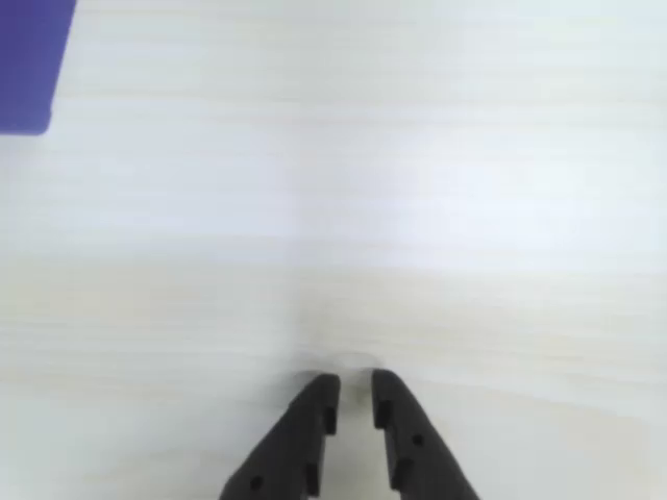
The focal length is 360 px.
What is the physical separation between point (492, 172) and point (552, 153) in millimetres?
20

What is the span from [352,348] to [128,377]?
0.080 metres

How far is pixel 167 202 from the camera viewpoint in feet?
0.419

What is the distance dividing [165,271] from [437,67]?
0.380 ft

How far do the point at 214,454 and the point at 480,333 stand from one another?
0.101m

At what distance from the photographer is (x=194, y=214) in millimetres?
127

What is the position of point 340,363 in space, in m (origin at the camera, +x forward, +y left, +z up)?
(0.125, -0.012, -0.031)

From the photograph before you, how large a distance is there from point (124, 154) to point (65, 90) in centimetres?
3.2

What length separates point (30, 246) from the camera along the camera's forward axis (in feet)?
0.431

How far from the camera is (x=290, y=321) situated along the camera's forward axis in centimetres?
12.5

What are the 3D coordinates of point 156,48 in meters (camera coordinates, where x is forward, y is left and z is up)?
(0.127, 0.052, 0.079)

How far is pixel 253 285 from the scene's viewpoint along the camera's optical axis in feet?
0.414

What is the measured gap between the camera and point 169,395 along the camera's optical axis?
129mm

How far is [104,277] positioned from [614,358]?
0.578 feet

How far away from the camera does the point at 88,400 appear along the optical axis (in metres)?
0.131

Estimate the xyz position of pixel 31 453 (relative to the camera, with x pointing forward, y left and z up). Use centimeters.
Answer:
(13.3, 10.1, -6.6)

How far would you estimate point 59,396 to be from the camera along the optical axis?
131 mm

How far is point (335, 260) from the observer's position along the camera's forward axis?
124 mm
